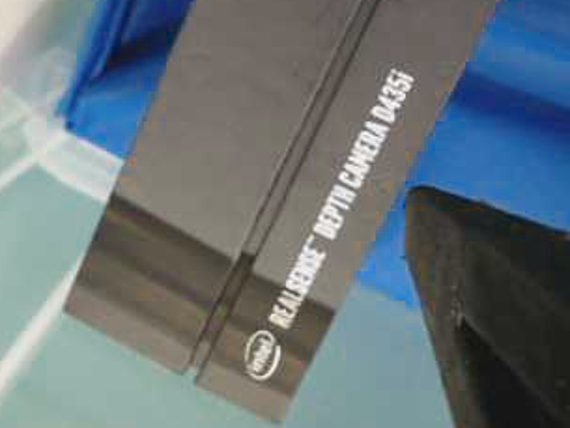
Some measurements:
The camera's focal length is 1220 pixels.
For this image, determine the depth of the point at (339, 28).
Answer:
Maybe 9.0 in.
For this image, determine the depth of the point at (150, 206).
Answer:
Maybe 9.8 in.
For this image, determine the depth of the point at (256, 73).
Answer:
Maybe 9.3 in.
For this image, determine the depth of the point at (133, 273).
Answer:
Maybe 10.0 in.
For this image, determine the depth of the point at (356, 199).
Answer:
Maybe 9.4 in.
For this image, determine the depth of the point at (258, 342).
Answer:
Maybe 10.0 in.
